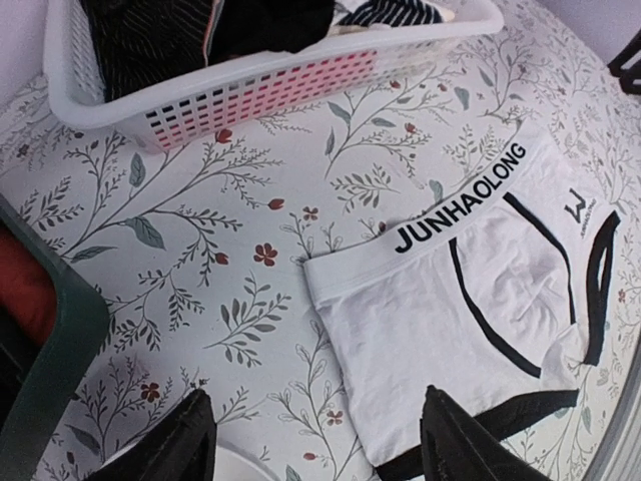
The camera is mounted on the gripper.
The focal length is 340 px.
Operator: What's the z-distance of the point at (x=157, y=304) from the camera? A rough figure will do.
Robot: About 22 centimeters.
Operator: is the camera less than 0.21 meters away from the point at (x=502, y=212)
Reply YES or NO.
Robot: NO
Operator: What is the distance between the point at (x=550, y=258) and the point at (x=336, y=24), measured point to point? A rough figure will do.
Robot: It's about 28 centimeters.
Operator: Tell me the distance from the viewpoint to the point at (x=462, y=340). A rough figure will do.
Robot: About 24 centimeters.
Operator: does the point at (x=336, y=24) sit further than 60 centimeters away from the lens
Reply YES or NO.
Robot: NO
